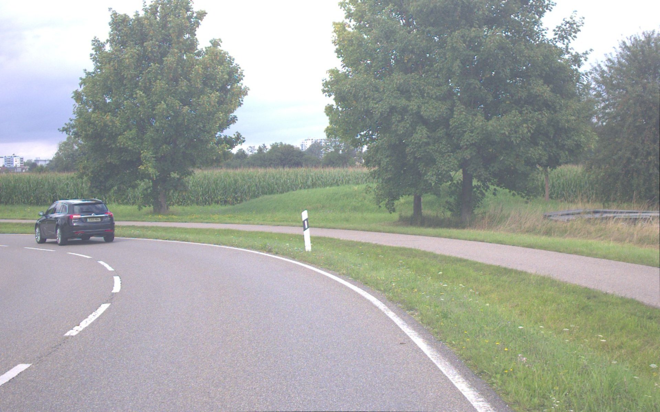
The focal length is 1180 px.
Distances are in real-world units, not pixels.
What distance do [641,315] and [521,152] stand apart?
78.4ft

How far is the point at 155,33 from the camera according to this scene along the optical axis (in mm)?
58669

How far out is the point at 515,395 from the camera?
840cm

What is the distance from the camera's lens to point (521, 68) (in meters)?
39.2

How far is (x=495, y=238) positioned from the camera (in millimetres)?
32542

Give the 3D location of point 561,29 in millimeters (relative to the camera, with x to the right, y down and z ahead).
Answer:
(8320, -6088, 41866)

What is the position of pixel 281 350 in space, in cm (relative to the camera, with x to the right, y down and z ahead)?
(-43, 138, 1107)

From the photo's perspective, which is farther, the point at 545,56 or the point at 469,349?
the point at 545,56

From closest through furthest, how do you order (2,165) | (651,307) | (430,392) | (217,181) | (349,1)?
1. (430,392)
2. (651,307)
3. (349,1)
4. (2,165)
5. (217,181)

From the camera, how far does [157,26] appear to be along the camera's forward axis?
5763cm

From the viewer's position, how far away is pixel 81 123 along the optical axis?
58343 millimetres

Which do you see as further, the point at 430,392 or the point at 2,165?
the point at 2,165

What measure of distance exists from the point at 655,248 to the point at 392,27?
15.2 metres

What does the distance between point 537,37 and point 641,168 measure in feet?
43.8

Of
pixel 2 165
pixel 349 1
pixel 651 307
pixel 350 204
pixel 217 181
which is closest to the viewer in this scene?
pixel 651 307

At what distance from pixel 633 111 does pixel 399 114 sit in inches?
595

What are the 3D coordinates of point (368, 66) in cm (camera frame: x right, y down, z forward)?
(152, -501, 4390)

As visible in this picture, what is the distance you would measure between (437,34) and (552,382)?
105ft

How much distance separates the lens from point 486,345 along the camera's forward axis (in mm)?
10393

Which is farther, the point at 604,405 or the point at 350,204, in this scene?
the point at 350,204

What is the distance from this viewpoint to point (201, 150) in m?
57.1

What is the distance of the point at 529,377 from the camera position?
352 inches

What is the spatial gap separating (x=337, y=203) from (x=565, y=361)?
160ft
